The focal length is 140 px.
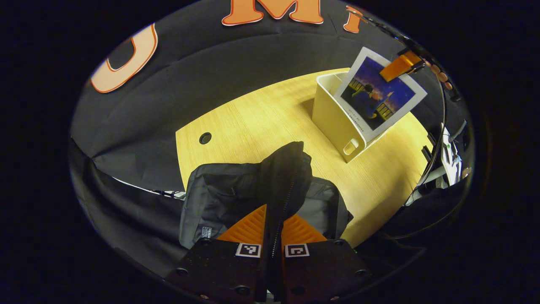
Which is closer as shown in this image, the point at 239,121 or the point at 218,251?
the point at 218,251

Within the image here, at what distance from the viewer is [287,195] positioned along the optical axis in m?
0.125

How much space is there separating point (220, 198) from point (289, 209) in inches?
9.65

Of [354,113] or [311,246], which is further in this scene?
[354,113]

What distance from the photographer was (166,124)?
0.439 metres

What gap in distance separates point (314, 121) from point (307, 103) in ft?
0.339

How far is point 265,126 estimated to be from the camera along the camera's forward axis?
1.530ft

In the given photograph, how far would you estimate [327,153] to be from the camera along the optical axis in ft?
1.330

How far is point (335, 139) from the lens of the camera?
0.386 meters

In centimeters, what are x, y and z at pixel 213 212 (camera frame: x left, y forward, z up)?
(14.0, 28.5, -16.1)

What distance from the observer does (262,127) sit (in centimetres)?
46.6

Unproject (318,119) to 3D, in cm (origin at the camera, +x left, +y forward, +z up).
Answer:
(-16.3, 42.2, 13.5)

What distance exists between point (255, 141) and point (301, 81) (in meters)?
0.413

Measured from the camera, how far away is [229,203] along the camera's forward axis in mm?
301

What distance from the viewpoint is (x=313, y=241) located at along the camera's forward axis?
2.92 inches

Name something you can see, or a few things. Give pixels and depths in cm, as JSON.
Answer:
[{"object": "yellow wooden table", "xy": [262, 118], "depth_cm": 48.1}, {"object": "white bookshelf", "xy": [331, 116], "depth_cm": 34.0}, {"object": "black schoolbag", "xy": [228, 194], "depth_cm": 30.9}]

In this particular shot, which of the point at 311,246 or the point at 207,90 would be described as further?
the point at 207,90

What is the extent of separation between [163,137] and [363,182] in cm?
84.2
